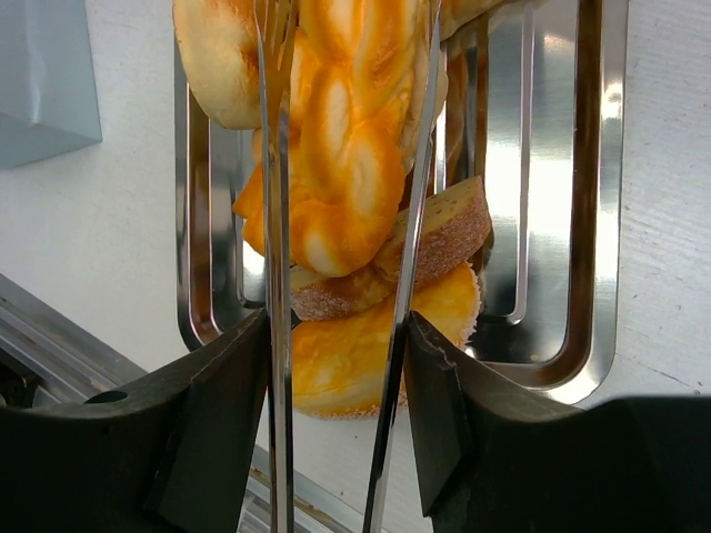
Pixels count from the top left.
### Quick check: fingertips to the tray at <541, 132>, along the approach axis, how far? Measure in mm.
116

### Looking at the image, is the tray situated on the gripper's left or right?
right

### Depth estimate for the bread at <339, 354>, please. Measure in mm.
202

